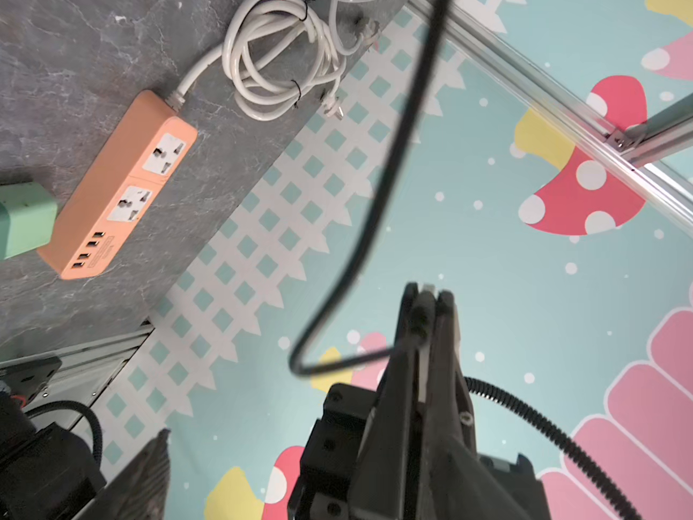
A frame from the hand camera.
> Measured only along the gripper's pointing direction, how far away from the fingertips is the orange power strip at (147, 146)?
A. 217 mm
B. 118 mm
A
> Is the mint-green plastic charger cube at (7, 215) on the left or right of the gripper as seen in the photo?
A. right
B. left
B
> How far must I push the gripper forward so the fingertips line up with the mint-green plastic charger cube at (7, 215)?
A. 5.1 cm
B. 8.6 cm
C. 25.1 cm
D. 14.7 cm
D
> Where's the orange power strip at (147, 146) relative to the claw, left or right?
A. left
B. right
A
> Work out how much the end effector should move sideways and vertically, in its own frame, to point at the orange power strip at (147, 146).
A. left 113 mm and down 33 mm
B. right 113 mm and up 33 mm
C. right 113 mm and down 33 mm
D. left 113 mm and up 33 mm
D
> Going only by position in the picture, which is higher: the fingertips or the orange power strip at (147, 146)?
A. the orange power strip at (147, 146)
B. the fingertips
A
